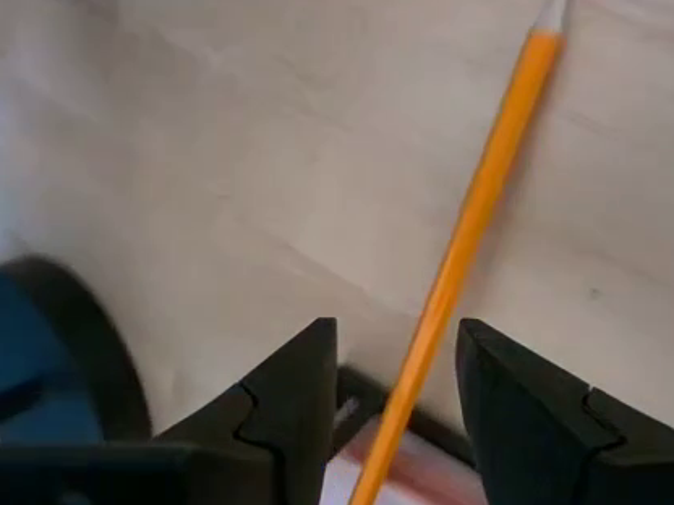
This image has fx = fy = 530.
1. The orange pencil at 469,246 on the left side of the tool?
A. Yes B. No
B. No
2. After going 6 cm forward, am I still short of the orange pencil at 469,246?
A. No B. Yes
A. No
